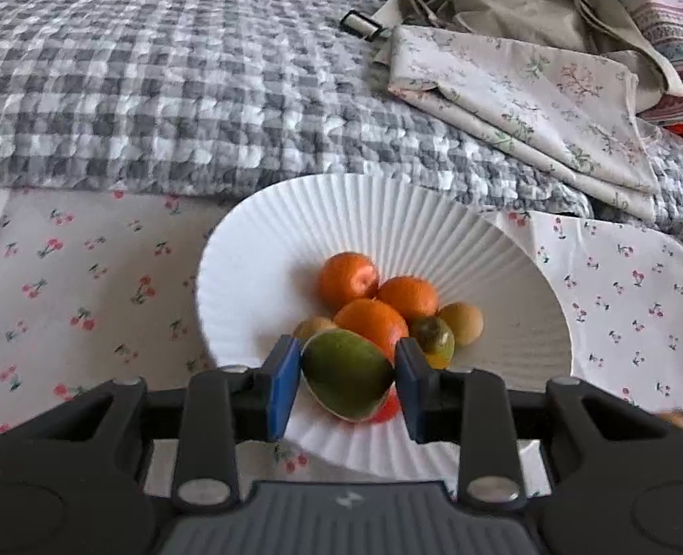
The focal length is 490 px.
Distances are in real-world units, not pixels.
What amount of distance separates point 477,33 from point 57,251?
21.32 inches

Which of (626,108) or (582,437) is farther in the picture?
(626,108)

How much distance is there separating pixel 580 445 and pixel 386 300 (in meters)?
0.202

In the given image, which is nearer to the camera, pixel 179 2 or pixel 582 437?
pixel 582 437

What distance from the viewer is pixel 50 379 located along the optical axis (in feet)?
0.718

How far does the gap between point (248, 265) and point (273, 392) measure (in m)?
0.169

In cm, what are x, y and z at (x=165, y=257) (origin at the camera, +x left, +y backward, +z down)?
(10.9, -29.0, -1.1)

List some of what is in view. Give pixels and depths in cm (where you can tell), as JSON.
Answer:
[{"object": "white plate", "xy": [249, 264], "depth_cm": 26.8}, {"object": "green mango", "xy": [348, 373], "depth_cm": 13.9}, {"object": "red tomato", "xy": [388, 409]}]

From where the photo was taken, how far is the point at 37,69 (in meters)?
0.296

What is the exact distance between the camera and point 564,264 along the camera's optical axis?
14.59 inches

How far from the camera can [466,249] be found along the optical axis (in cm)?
32.1

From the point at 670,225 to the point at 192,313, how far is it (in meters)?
0.467

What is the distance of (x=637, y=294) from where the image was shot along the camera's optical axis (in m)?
0.361

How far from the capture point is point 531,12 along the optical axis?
567 mm

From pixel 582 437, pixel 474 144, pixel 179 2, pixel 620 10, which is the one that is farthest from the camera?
pixel 620 10

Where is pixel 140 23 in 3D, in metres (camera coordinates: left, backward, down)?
(0.187, -0.381, -0.229)

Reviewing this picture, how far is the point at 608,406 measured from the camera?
8.3 centimetres

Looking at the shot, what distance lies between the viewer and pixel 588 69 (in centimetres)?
48.8
